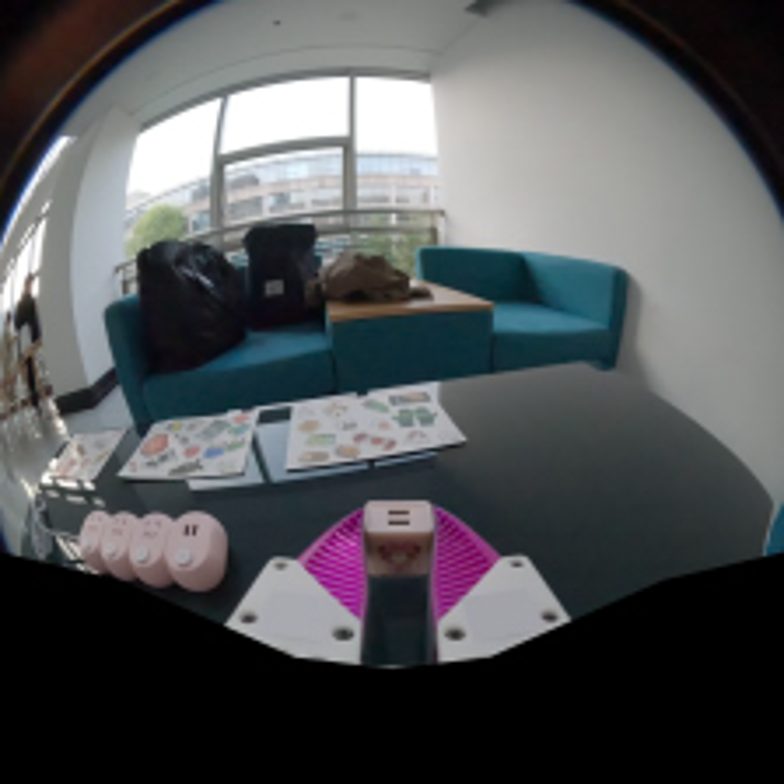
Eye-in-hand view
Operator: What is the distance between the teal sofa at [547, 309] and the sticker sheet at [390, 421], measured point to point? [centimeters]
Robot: 113.4 cm
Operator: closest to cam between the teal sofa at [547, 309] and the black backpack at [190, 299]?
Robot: the black backpack
